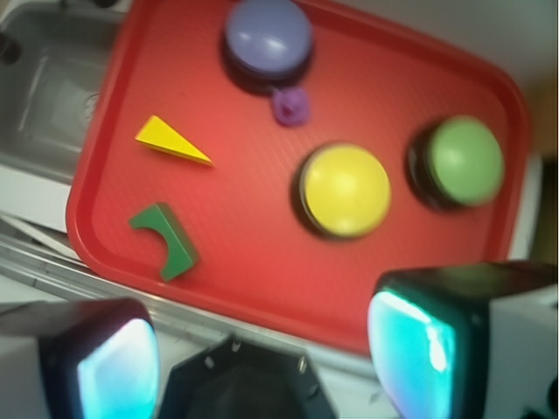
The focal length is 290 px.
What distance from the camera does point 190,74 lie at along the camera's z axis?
0.258 meters

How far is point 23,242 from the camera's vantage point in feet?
0.845

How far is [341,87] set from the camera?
26.3 cm

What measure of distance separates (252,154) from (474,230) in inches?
8.82

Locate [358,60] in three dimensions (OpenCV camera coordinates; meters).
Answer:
(0.088, -0.144, 0.265)

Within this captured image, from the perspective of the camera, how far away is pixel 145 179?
0.256 metres

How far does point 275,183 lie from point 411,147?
132 millimetres

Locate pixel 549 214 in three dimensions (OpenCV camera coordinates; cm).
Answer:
(30.2, 0.1, 27.5)

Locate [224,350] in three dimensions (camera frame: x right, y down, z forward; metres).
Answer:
(-0.036, 0.121, 0.252)

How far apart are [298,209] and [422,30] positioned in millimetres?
217

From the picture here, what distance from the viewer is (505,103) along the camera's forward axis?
270mm

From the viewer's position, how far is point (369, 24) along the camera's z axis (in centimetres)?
25.5

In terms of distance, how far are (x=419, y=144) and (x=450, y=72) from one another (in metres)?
0.088

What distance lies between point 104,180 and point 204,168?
0.092 m

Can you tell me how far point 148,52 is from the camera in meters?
0.257

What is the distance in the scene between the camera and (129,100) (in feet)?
0.840

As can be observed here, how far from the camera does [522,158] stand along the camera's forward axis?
0.263 m

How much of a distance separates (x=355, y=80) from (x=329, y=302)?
0.678ft
